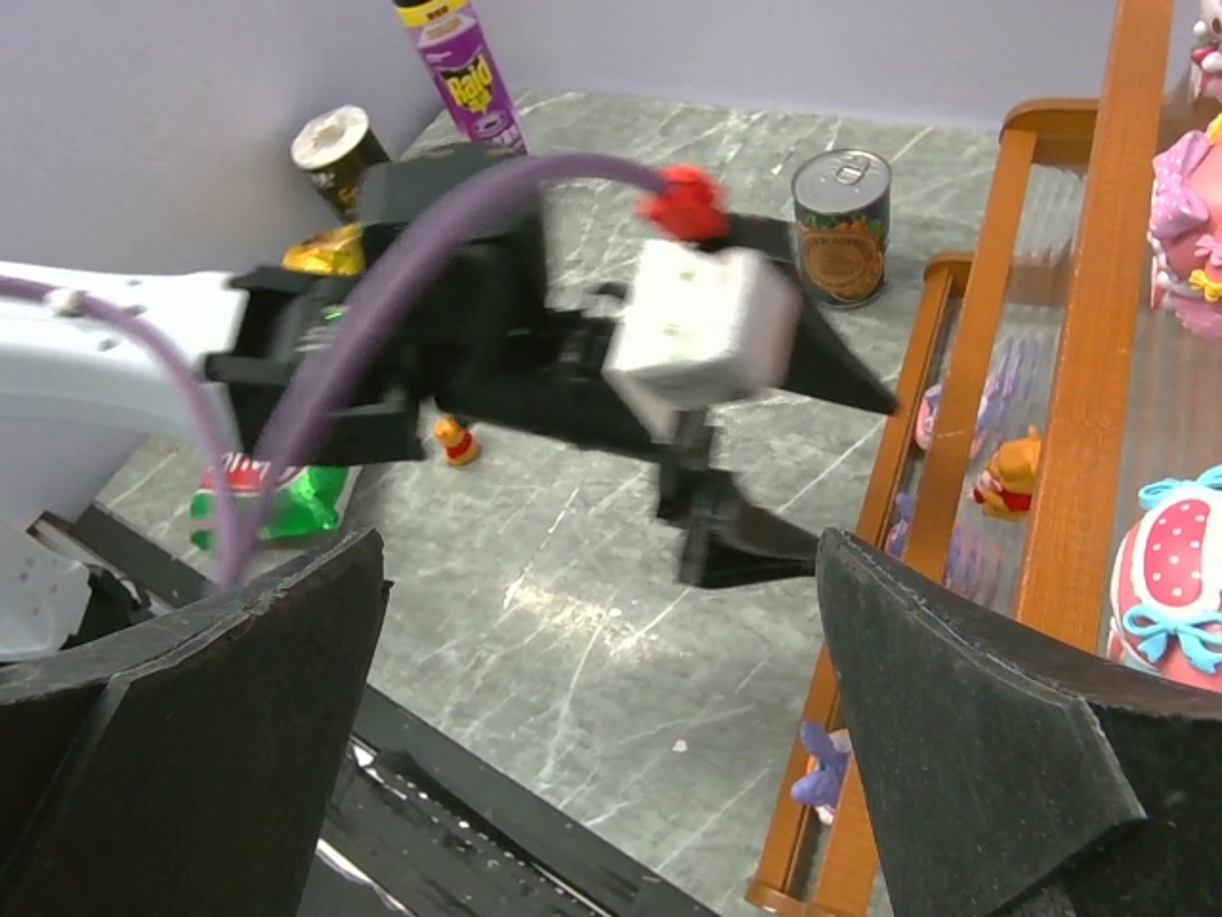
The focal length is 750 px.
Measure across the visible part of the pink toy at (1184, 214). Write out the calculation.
Real size ~ 5.7 cm
Edges: (1184, 136), (1184, 325)
Apparent size = 325 - 136 = 189 px
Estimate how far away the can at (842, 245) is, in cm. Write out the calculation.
Real size ~ 12.6 cm
Edges: (842, 149), (842, 308)
Apparent size = 308 - 149 = 159 px
Distance = focal length * real size / apparent size = 750 * 12.6 / 159 = 59.4 cm
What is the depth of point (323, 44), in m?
0.88
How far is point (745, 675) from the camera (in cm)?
50.4
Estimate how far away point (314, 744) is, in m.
0.12
